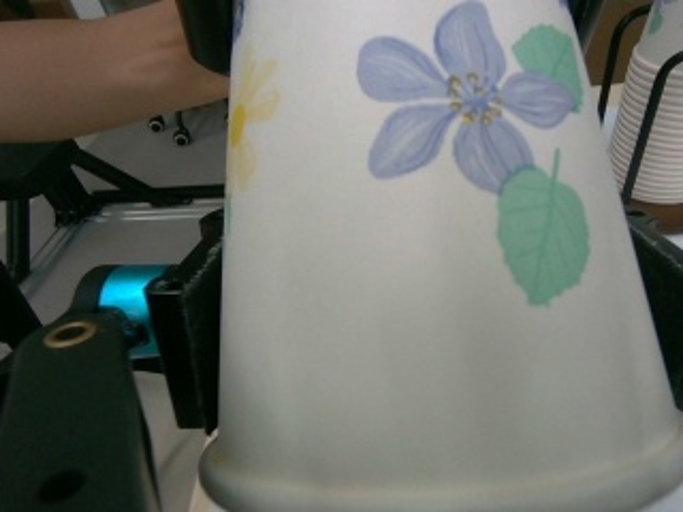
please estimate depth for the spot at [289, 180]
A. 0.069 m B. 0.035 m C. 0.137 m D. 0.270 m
A.
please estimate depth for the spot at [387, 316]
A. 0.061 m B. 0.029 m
A.
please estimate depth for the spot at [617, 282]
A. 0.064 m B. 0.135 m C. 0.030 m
A.
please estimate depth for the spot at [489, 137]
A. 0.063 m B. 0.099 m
A.
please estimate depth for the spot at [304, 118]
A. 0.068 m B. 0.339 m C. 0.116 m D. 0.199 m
A.
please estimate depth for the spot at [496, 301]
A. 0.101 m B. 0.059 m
B.
